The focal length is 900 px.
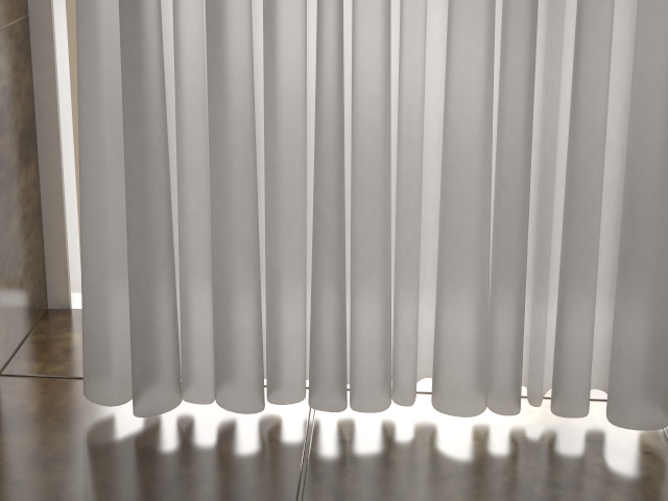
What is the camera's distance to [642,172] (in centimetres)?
79

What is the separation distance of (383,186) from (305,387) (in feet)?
0.73

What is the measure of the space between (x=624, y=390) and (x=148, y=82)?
0.51 meters

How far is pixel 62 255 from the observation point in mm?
1099

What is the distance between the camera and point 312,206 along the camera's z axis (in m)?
0.88

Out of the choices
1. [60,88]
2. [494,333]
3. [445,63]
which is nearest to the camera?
[445,63]

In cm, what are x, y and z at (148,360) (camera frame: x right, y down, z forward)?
(-17, 10, 89)

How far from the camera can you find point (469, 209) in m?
0.82

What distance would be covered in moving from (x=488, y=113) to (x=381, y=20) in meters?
0.13

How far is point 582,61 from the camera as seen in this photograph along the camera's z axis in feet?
2.51

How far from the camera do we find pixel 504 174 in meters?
0.81

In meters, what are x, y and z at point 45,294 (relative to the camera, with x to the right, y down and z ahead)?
(-0.34, 0.05, 1.12)

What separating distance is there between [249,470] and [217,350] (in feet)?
0.35

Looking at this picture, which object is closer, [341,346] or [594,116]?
[594,116]

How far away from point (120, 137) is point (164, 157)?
0.15ft

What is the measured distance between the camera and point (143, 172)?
81cm

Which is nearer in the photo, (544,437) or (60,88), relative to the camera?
(544,437)

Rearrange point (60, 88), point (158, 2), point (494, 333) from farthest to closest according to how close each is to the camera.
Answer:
point (60, 88)
point (494, 333)
point (158, 2)

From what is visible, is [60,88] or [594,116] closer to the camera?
[594,116]

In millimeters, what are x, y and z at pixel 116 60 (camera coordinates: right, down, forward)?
(-194, -166, 790)

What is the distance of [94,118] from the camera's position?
2.64 feet

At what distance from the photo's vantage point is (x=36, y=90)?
1011 millimetres
